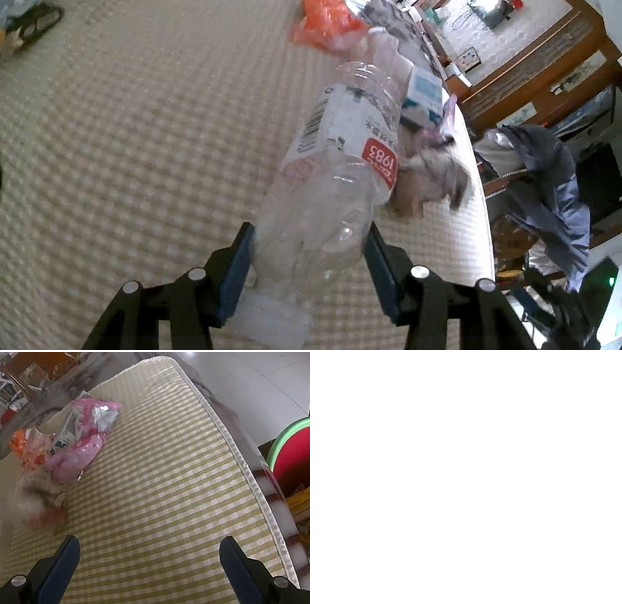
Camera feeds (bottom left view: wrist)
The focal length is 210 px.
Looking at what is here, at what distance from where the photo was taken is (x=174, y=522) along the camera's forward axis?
19.7 centimetres

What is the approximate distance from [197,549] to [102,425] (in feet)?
0.746

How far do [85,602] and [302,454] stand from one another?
39.7 centimetres

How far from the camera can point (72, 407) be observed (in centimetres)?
29.3

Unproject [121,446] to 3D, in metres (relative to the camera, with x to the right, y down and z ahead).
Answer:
(-0.045, -0.043, 0.284)

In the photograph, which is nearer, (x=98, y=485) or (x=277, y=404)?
(x=98, y=485)

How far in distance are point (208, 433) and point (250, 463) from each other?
2.45 inches

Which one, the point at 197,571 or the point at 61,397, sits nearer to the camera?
the point at 197,571

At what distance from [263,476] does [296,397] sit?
4.163 ft

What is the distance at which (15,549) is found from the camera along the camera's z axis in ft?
0.949

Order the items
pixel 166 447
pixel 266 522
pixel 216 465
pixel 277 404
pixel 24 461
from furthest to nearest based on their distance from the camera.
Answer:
pixel 277 404
pixel 24 461
pixel 166 447
pixel 216 465
pixel 266 522

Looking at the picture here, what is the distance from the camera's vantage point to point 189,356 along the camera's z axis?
1742 mm

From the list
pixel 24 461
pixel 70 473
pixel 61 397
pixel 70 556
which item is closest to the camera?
pixel 70 556

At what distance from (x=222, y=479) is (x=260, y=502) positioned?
1.75 inches

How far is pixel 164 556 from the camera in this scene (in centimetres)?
18.4

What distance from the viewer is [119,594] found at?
0.182 metres

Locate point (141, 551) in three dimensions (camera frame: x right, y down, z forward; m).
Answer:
(-0.013, 0.072, 0.197)

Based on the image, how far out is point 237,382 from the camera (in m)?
1.312

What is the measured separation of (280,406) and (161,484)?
1216 millimetres

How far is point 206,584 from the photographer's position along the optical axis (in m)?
0.154

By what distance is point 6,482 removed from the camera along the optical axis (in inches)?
16.61

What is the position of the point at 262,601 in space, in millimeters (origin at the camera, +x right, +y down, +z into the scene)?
(41, 46, 62)

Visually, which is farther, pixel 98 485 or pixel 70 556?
pixel 98 485
